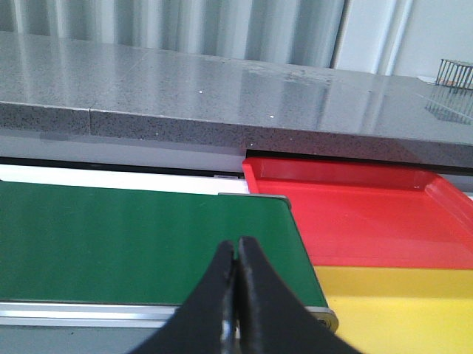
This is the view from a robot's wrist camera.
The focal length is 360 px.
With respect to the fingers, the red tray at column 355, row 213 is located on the right.
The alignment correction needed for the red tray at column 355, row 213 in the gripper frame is 16.4 centimeters right and 16.9 centimeters down.
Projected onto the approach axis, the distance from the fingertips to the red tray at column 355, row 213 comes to 36.1 centimeters.
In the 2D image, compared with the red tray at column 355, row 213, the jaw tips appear lower.
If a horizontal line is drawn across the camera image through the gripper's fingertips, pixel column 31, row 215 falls above it.
